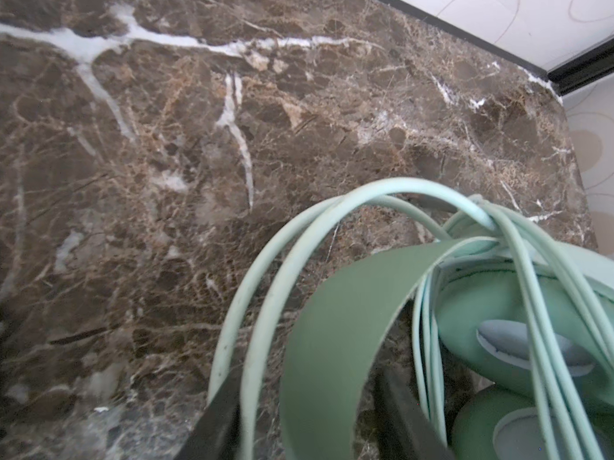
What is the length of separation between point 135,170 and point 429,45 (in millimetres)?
253

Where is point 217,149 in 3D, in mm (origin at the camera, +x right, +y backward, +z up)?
(-46, -150, 38)

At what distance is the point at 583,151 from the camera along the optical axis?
411 millimetres

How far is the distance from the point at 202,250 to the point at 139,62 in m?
0.09

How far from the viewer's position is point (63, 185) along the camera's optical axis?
11.9 cm

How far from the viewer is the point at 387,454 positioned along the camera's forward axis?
0.07 meters

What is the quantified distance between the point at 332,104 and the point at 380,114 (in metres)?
0.04

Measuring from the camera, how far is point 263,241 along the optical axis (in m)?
0.15

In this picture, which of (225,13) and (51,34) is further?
(225,13)

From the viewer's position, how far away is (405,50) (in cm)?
23.5

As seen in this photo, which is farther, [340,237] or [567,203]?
[567,203]

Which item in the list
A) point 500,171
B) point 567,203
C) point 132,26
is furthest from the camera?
point 567,203

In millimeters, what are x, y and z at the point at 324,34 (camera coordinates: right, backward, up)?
(12, -197, 125)

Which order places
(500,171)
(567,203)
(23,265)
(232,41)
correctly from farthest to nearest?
1. (567,203)
2. (500,171)
3. (232,41)
4. (23,265)

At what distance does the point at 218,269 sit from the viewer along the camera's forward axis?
0.14 metres

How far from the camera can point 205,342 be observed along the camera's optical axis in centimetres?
13.5

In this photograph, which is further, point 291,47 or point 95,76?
point 291,47

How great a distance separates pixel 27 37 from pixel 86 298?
0.10 m

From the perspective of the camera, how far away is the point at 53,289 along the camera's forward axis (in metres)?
0.11

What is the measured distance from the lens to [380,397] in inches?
3.08

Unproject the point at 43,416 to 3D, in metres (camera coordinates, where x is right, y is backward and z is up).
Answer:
(-0.092, -0.107, -0.061)

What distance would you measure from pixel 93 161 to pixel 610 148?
0.56 metres

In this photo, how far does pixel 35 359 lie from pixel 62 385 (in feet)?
0.04
